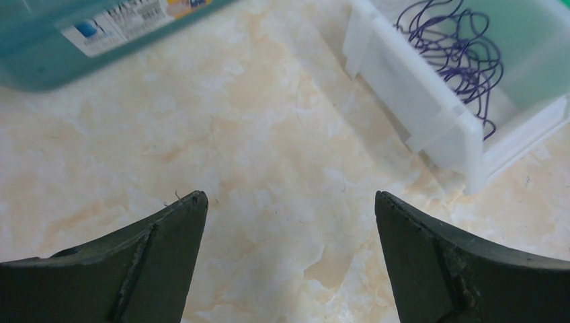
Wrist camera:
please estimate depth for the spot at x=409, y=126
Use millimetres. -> About 252 millimeters.
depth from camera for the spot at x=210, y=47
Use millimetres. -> About 291 millimeters.
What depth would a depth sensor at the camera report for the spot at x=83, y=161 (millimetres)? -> About 262 millimeters.
